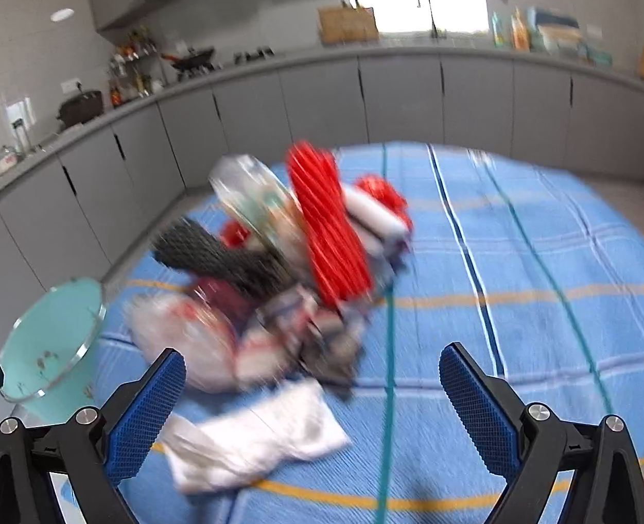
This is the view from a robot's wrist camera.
Assess if point <158, 448> is at a larger distance from the camera than point <121, 124>.
no
Which would the camera see as farther away: point <401, 442> or point <204, 400>?
point <204, 400>
Quick one: point <373, 87> or point <180, 364>, which is farther out from the camera?
point <373, 87>
Tell me the distance from the viewpoint to point <381, 420>.
approximately 6.9 inches
Find the real distance, not the image one, between point <158, 448> and point <180, 364>.
approximately 4.4 inches
